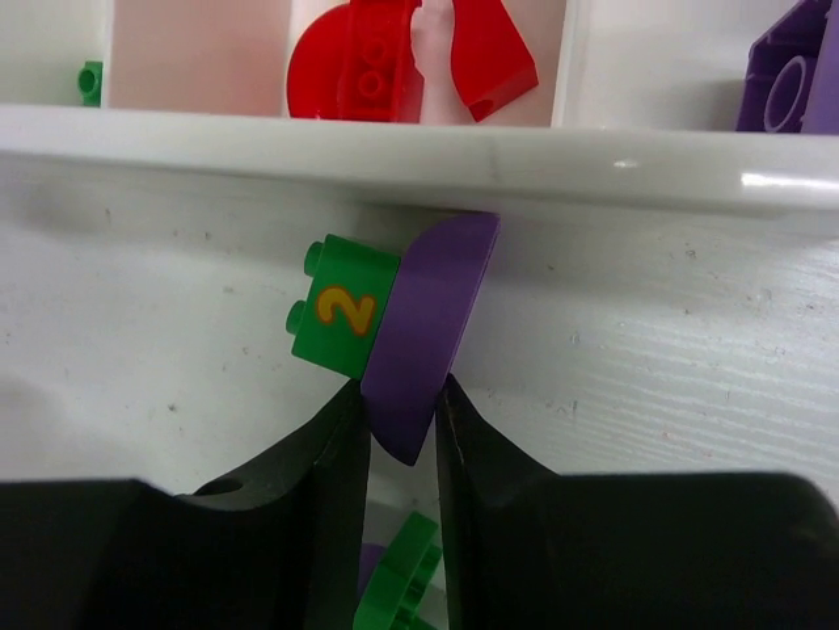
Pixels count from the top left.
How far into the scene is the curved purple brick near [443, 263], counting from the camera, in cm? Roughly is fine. Approximately 12 cm
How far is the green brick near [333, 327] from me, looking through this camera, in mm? Approximately 124 mm
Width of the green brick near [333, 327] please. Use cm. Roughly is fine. Approximately 2 cm
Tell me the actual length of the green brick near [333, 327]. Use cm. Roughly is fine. Approximately 3 cm
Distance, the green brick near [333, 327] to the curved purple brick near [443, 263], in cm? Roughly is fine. Approximately 3 cm
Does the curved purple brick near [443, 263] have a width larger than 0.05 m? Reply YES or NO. NO
